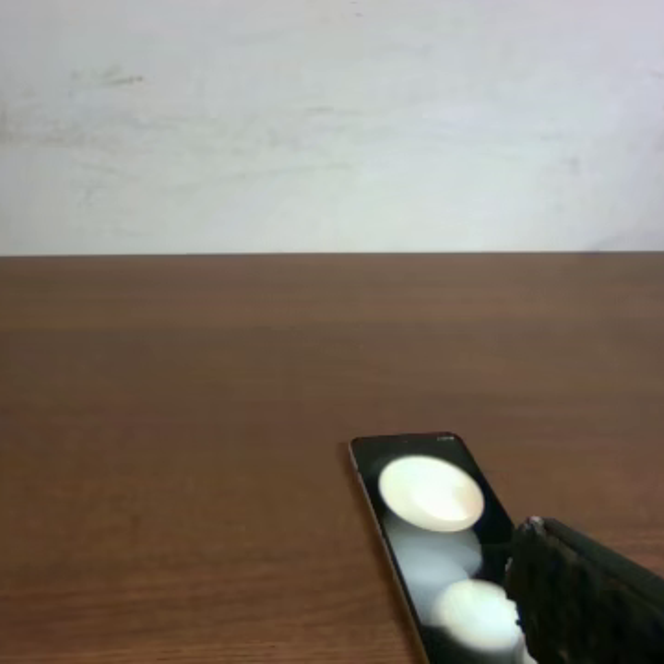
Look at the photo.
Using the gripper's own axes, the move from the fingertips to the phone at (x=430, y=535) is 94 mm to the right, 153 mm down and 156 mm forward.
